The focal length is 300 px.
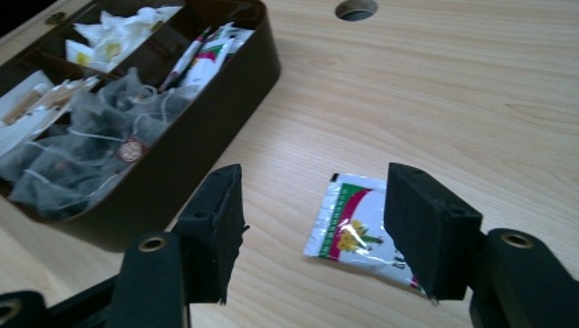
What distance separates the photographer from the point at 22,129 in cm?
25.3

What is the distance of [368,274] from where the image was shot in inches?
7.40

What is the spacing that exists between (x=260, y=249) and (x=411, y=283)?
0.329 ft

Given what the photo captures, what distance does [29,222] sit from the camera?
26.6 centimetres

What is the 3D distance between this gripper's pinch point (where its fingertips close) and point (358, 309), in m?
0.11

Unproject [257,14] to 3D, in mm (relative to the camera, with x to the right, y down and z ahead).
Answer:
(-31, -147, 290)

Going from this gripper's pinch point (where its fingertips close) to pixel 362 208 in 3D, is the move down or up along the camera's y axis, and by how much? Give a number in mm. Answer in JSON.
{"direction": "down", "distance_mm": 24}

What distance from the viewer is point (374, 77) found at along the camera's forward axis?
0.28 metres

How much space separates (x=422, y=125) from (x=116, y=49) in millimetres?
311

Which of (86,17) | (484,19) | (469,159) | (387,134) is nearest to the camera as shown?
(469,159)

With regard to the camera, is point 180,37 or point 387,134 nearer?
point 387,134

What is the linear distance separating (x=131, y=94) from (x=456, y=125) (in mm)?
267

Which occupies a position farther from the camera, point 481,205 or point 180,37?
point 180,37

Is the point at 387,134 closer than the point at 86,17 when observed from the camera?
Yes

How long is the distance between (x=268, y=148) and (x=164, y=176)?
0.09m

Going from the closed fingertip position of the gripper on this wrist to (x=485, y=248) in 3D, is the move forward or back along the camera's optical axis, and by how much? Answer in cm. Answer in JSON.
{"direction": "back", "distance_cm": 4.7}

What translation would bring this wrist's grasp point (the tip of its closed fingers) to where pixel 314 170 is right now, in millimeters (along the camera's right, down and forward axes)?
(12, -1, 125)

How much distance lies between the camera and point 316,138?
0.837 feet

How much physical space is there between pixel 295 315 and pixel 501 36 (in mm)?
306

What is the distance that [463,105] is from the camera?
0.24 m

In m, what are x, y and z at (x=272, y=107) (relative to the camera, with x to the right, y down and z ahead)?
(-0.016, -0.054, 0.286)

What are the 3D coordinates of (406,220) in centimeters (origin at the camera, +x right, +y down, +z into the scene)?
(3.4, 1.6, 8.6)

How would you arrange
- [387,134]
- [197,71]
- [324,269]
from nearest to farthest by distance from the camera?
1. [324,269]
2. [387,134]
3. [197,71]

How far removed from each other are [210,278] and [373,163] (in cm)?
18.3

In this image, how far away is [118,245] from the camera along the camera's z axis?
0.22 m

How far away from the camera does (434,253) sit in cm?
7.2

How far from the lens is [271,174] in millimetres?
244
